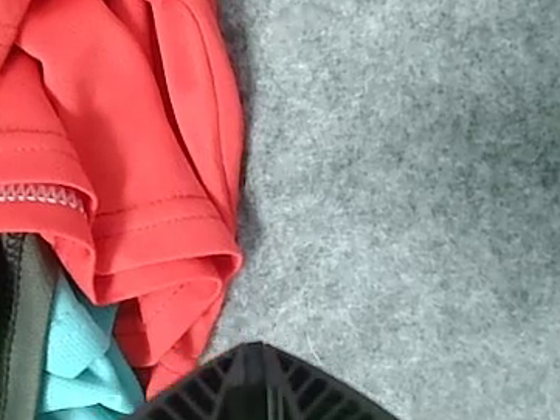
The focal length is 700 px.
Q1. 10 cm — is the teal shirt near column 84, row 382 closer than that to the camera? Return a boolean.
A1. false

Q2. Compute the depth of pixel column 511, row 406 in camera coordinates. No need to be exact.
A2. Approximately 20 cm.

Q3. How far away does pixel column 3, row 413 sit from the point where this was shot? No need to be exact.
A3. It's roughly 20 cm from the lens.

Q4. What's the length of the vector from the teal shirt near column 84, row 382 to pixel column 425, row 172? No need to be exact.
A4. About 12 cm apart.

Q5. Work out how far pixel column 483, row 180 is from the camera's viewpoint. No need to be exact.
A5. Estimated at 20 cm.

Q6. Find the distance between pixel column 559, row 45 and the camera. No need to be exact.
A6. Its depth is about 20 cm.

Q7. Tell me the distance between the camera and pixel column 369, row 237. No need to be exact.
A7. Around 21 cm.

